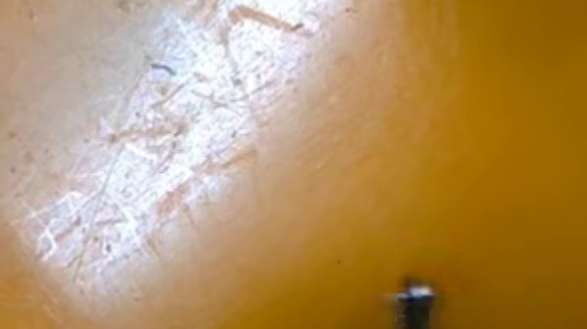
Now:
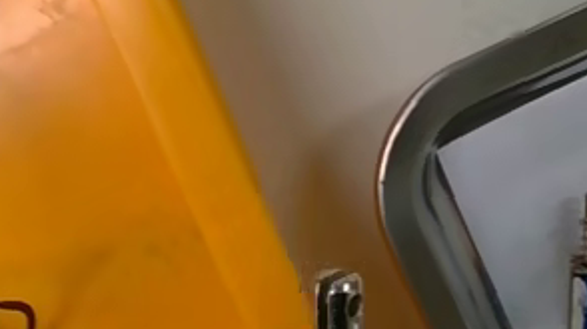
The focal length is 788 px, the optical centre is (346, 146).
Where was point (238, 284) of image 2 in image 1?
out of view
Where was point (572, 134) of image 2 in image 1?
out of view
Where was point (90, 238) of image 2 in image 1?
out of view
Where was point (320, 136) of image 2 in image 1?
out of view
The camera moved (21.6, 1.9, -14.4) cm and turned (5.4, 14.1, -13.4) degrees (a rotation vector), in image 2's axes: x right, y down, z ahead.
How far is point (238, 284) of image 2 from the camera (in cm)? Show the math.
Match in image 1: out of view, so can't triangulate
Depth ≈ 18.7 cm
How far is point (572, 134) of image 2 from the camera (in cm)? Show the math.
Match in image 1: out of view, so can't triangulate
Depth ≈ 25.0 cm
